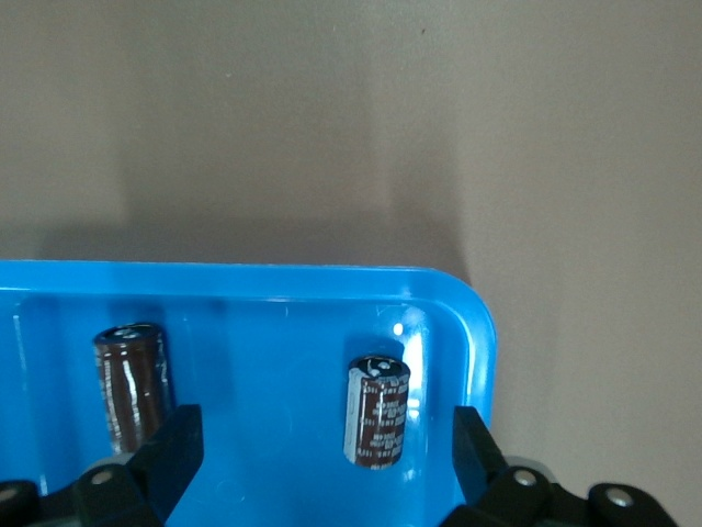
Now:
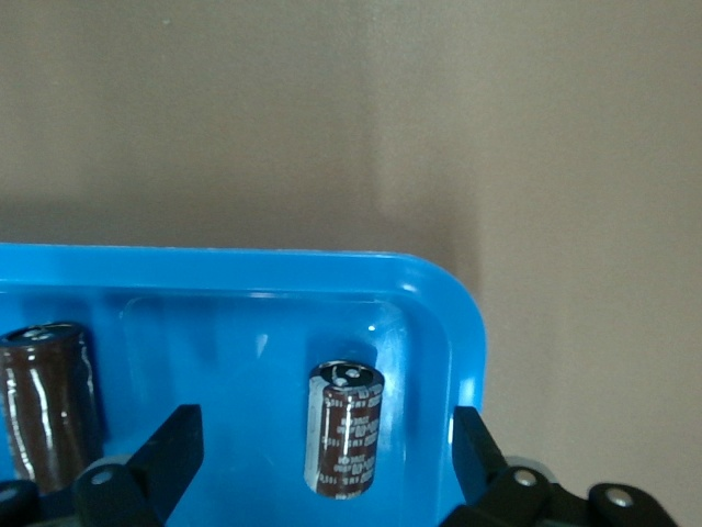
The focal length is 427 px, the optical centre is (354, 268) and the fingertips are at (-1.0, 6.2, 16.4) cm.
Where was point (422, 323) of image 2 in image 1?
[442, 324]
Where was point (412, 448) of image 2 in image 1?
[434, 430]
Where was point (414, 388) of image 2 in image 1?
[435, 378]
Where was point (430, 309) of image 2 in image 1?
[448, 313]
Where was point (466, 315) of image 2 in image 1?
[479, 319]
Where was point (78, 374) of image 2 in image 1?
[158, 367]
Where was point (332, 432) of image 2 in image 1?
[368, 414]
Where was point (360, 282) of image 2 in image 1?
[388, 291]
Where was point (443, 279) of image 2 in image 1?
[460, 289]
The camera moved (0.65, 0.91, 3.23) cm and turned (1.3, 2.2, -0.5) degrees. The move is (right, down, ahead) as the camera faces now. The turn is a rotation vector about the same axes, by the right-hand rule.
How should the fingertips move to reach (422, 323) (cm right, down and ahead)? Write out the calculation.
In image 1: (442, 324)
Lens distortion: small
With the camera's turn undone = (442, 324) rotated by (-1.3, -2.2, 0.5) degrees = (425, 334)
Disparity in y = 334 − 323 = 11 px
Pixels from centre = 334 − 268 = 66 px
Depth = (focal length × move down − pixels from centre × move ahead) / disparity = (427 × 0.91 − 66 × 3.23) / 11 = (388.57 − 213.18) / 11 = 175.39 / 11 = 15.9 cm
Right of the camera = (x − centre x) × depth / focal length = (422 − 354) × 15.9 / 427 = 2.5 cm
Down from the camera = (y − centre y) × depth / focal length = (323 − 268) × 15.9 / 427 = 2.0 cm
From the fingertips = (right, down, depth) − fingertips = (2.5, 2.0, 15.9) − (-1.0, 6.2, 16.4) = (3.5, -4.2, -0.5) cm
If I closed now, would that point be between the fingertips? no
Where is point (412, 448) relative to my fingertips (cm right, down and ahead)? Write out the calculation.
In image 1: (434, 430)
Lens distortion: small
With the camera's turn undone = (434, 430) rotated by (-1.3, -2.2, 0.5) degrees = (416, 441)
Disparity in y = 441 − 448 = -7 px, too small to triangulate
Depth ≈ 18.3 cm
Right of the camera = (x − centre x) × depth / focal length = (412 − 354) × 18.3 / 427 = 2.5 cm
Down from the camera = (y − centre y) × depth / focal length = (448 − 268) × 18.3 / 427 = 7.7 cm
From the fingertips = (right, down, depth) − fingertips = (2.5, 7.7, 18.3) − (-1.0, 6.2, 16.4) = (3.5, 1.5, 1.9) cm
If I closed now, would that point be between the fingertips? no
